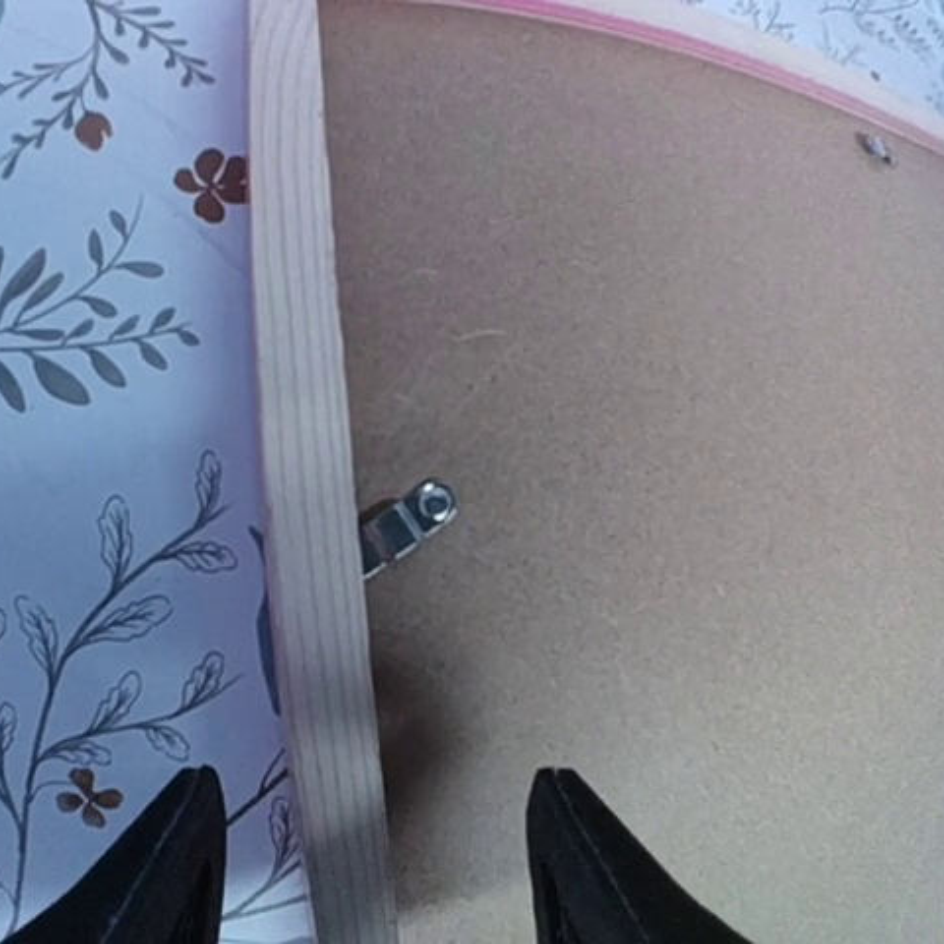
The side-to-side move that centers the gripper on the small metal clip at (402, 526) is 4 millimeters to the right.
The small metal clip at (402, 526) has a depth from the camera of 123 millimeters.
Aligning the fingers with the small metal clip at (402, 526), as seen in the wrist camera, takes a vertical move of 24 millimeters up.
